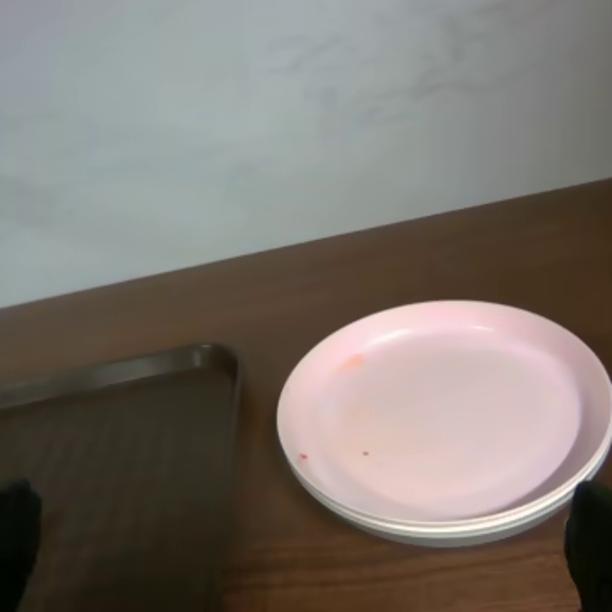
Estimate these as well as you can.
The forward distance from the fingertips along the approach axis to the plates near column 441, row 417 is 202 mm.
The side-to-side move that centers the gripper on the plates near column 441, row 417 is 84 mm right.
